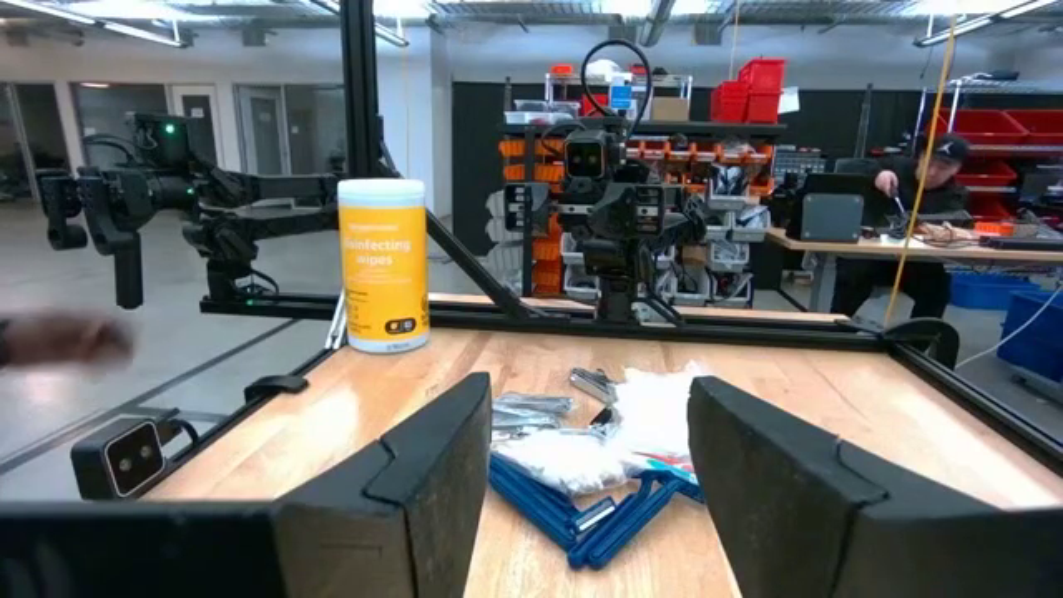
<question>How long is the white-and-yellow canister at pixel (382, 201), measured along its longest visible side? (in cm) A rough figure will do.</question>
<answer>22 centimeters.</answer>
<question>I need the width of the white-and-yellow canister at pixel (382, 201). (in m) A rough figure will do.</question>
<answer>0.10 meters.</answer>
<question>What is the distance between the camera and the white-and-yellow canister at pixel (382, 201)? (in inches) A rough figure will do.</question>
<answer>25 inches.</answer>
